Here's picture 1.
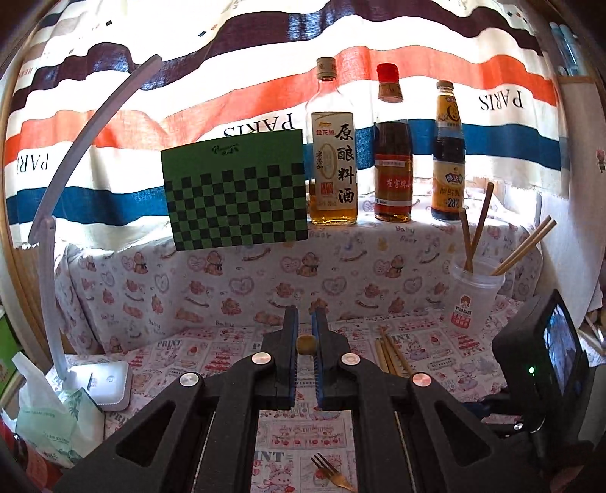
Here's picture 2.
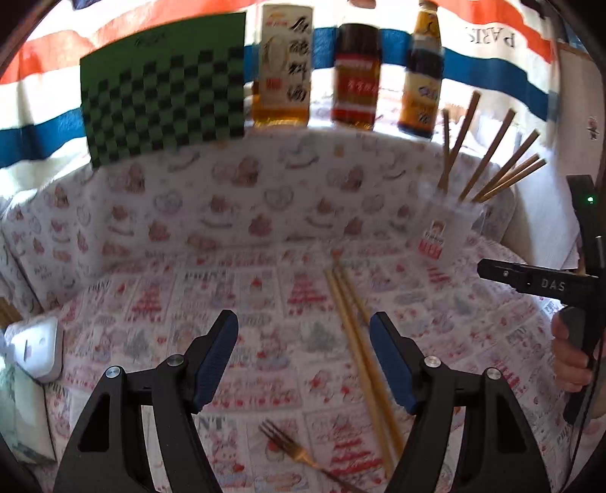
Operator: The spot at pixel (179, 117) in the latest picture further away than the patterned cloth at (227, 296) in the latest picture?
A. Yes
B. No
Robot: B
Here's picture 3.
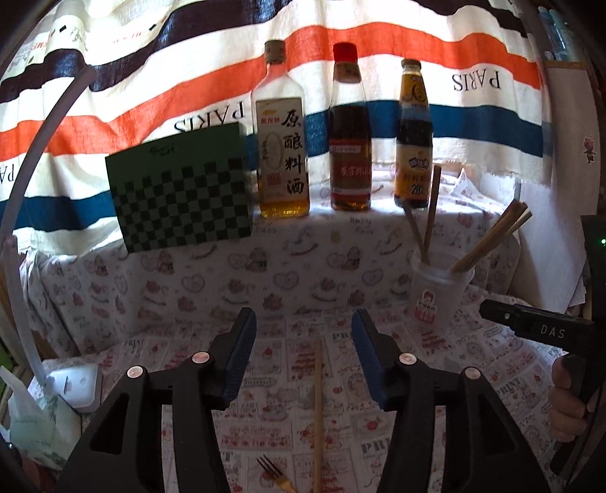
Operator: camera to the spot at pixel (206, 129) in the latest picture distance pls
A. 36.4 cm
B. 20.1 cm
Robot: B
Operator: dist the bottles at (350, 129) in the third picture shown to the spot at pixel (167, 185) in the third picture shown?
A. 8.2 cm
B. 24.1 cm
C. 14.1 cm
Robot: B
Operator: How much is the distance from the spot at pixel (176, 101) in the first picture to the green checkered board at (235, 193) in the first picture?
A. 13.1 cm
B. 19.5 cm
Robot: B
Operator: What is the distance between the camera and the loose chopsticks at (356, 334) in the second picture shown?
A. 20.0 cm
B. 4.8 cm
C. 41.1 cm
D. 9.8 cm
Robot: A
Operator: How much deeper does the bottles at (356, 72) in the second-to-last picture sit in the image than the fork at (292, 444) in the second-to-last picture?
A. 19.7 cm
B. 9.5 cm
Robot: B
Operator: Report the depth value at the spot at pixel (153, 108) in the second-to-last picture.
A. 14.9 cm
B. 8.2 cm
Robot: A
